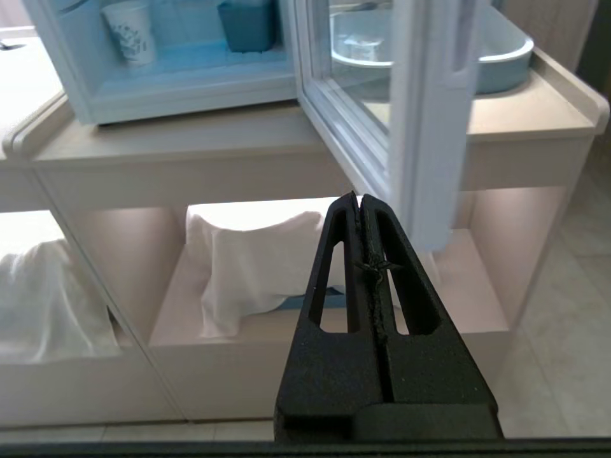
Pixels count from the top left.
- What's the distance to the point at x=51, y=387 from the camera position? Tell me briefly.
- Seen from the camera, the point at x=51, y=387 lies at a depth of 106.6 cm.
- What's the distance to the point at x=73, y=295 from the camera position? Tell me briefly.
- Seen from the camera, the point at x=73, y=295 lies at a depth of 92.9 cm.
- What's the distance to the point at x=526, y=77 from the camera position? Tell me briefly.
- Seen from the camera, the point at x=526, y=77 lies at a depth of 67.6 cm.
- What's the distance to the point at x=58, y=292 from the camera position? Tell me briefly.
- Seen from the camera, the point at x=58, y=292 lies at a depth of 93.0 cm.
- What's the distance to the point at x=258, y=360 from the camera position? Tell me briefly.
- Seen from the camera, the point at x=258, y=360 lies at a depth of 97.8 cm.
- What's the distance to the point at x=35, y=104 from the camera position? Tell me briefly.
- Seen from the camera, the point at x=35, y=104 lies at a depth of 77.5 cm.
